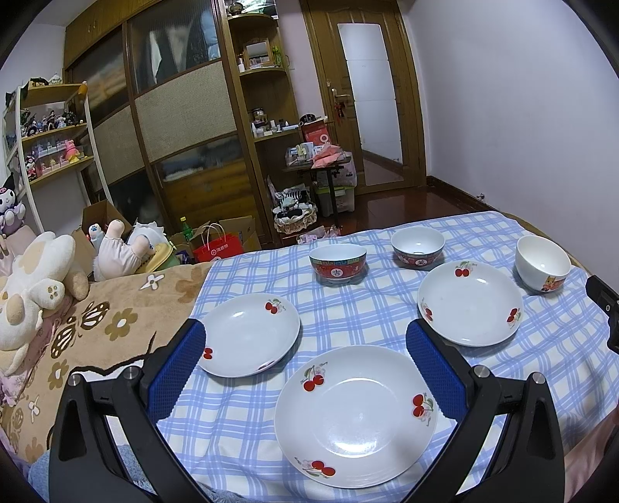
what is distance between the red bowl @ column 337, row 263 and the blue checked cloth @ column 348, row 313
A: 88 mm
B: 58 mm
A
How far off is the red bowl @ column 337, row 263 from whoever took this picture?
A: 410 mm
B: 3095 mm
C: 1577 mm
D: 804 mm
A
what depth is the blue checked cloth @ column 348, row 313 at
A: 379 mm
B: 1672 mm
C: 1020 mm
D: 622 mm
A
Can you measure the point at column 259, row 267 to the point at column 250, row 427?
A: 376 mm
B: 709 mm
A
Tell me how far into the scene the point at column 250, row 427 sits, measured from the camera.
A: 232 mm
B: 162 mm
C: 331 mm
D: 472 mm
A
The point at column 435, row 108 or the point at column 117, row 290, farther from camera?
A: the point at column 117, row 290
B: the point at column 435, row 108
B
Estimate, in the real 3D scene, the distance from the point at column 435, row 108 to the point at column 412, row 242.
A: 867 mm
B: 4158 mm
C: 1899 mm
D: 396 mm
C
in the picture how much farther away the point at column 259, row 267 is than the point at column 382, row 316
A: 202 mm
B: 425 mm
A
